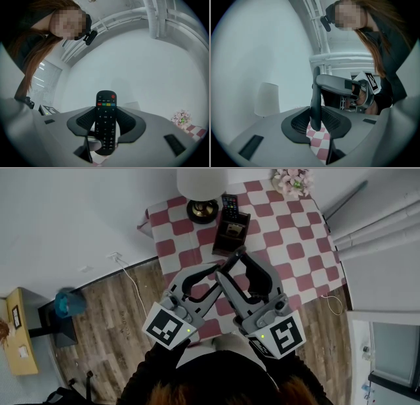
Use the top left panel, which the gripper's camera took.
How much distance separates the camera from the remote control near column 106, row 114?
9.9 cm.
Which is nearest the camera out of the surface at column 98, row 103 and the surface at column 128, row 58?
The surface at column 98, row 103.
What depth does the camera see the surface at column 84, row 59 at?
133.1 cm.
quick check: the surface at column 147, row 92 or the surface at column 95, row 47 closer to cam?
The surface at column 147, row 92.
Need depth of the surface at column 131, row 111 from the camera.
7.5 cm.
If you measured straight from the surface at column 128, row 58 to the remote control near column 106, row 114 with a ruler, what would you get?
71.3 cm.
